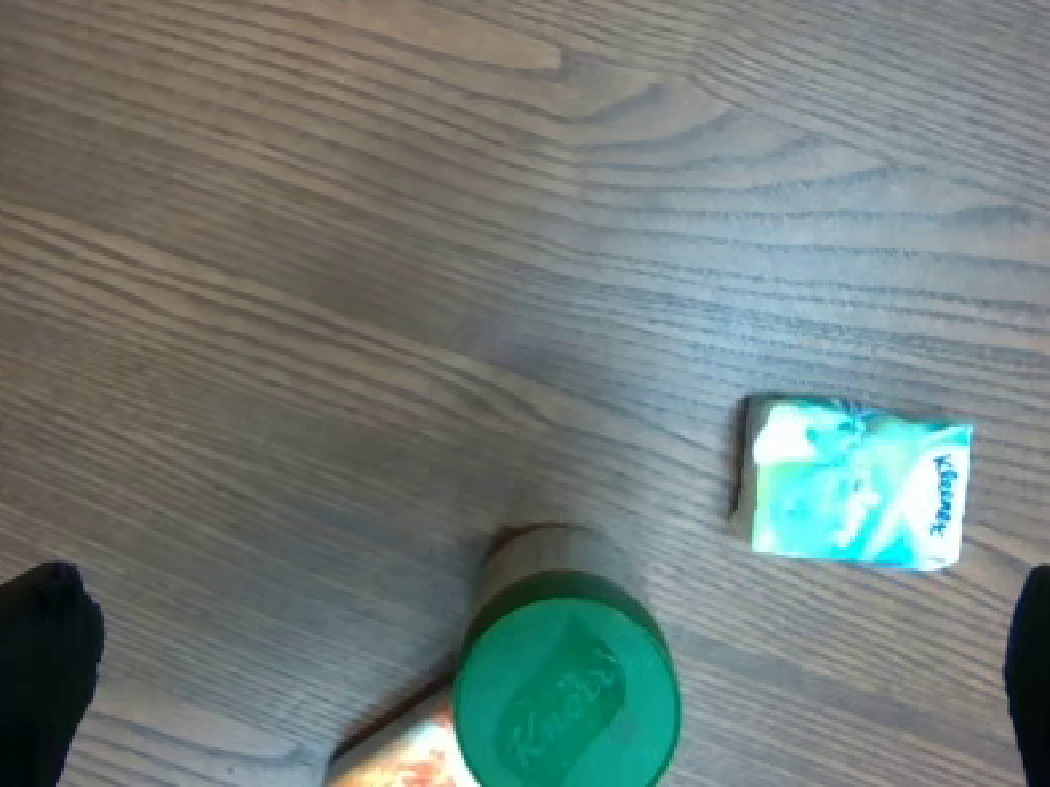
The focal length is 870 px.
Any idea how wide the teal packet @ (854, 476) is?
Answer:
Roughly 5.3 cm.
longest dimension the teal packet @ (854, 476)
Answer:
Looks like 7.4 cm.
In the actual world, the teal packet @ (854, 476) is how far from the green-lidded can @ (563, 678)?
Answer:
12.5 cm or so.
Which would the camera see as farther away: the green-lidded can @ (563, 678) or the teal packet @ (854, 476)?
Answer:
That would be the teal packet.
